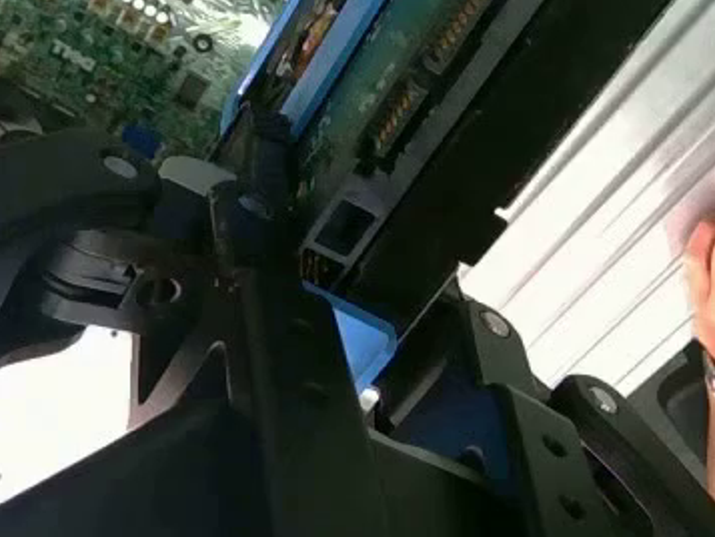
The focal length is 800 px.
### What's the camera depth reading for the surface at (469, 289)? Measure in centimeters. Just the number.
57.5

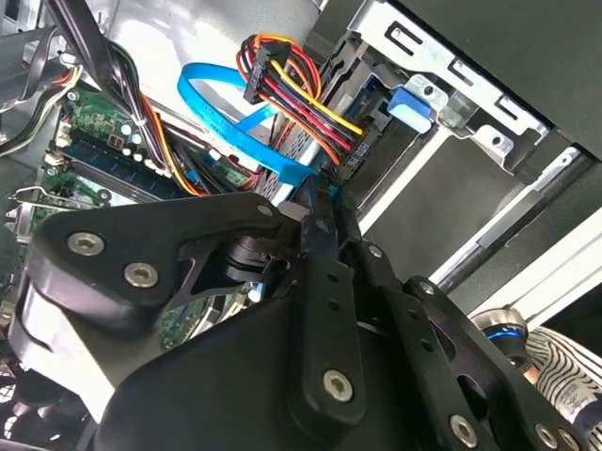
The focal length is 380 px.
### What's the camera depth reading for the surface at (135, 314)? Measure in centimeters. Just the number.
6.6

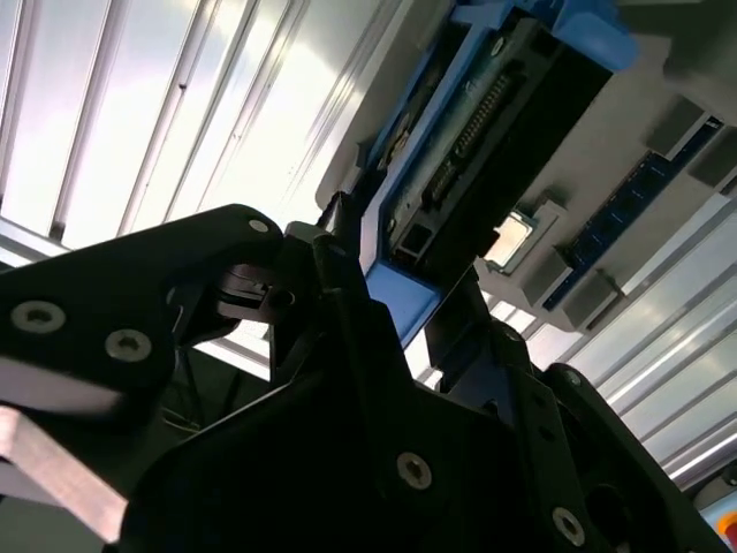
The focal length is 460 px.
### What's the camera depth reading for the surface at (158, 158)? Measure in centimeters. Just the number.
27.7

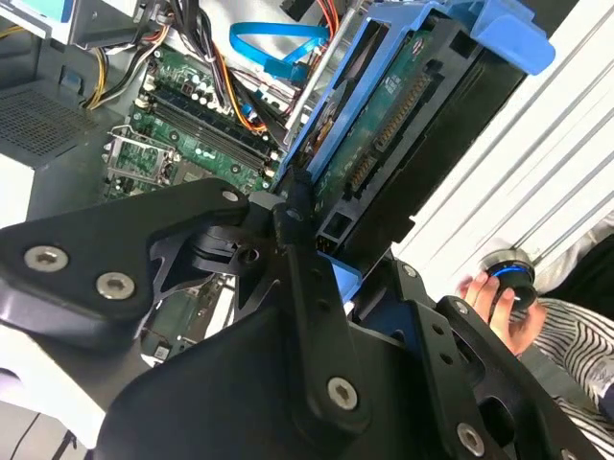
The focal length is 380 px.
### What's the camera depth reading for the surface at (389, 121)? Measure in centimeters. Just the number.
10.5

